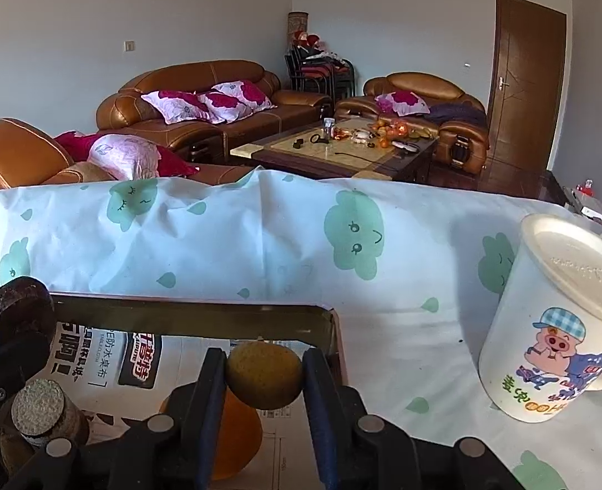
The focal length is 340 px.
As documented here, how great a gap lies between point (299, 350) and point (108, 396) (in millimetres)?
115

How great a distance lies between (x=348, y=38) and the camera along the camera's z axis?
372.5 centimetres

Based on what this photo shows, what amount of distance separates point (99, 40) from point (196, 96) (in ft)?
3.142

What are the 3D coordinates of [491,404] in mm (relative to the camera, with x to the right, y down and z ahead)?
(121, 93, 169)

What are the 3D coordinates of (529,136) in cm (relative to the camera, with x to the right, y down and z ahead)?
(279.3, -134.4, 329.9)

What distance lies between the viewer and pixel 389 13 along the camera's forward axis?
132.16 inches

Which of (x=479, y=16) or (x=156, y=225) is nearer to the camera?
(x=156, y=225)

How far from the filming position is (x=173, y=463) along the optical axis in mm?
61

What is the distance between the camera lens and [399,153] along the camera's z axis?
1.722 m

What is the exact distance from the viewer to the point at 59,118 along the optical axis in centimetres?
190.6

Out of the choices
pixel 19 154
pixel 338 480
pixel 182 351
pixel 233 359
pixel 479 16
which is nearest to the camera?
pixel 338 480

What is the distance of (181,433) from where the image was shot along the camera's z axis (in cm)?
6.9

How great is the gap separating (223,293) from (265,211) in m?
0.066

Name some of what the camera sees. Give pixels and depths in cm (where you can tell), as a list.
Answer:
- lidded cartoon mug [563,327]
- yellow-green round fruit [264,374]: 10.3 cm

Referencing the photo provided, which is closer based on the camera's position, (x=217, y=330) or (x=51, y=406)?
(x=51, y=406)

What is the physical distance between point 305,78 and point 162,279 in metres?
3.974

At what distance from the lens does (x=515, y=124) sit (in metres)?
3.322

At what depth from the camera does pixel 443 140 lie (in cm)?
285.3
